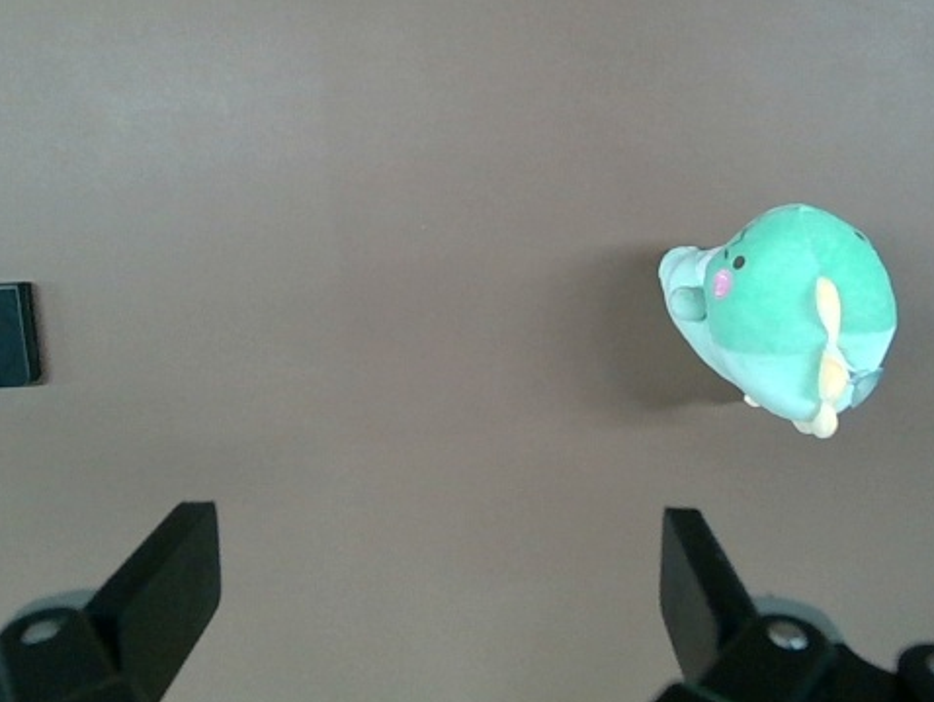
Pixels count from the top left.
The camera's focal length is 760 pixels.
Please report the distance between the fingertips and the pale green plush toy at (786,309).
Answer: 29.6 cm
